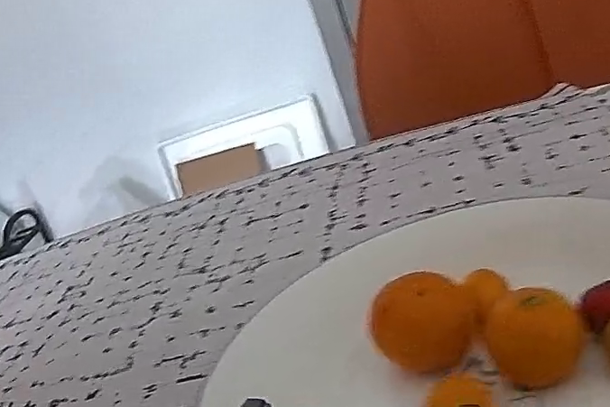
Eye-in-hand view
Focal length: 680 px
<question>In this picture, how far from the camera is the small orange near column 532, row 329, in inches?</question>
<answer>About 9.1in.</answer>
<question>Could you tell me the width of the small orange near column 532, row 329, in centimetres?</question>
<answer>About 3.5cm.</answer>
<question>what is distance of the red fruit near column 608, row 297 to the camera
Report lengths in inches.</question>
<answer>About 9.5in.</answer>
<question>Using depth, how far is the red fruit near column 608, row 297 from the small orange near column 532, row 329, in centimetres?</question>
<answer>About 3.6cm.</answer>
